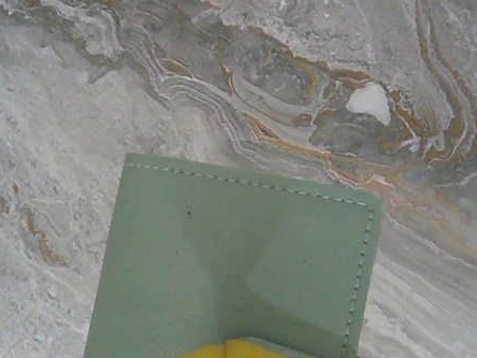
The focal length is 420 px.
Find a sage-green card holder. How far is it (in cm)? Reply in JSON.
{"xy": [220, 254], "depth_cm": 10.8}
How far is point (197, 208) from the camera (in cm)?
11.1
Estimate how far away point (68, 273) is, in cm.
19.7
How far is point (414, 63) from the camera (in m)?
0.20
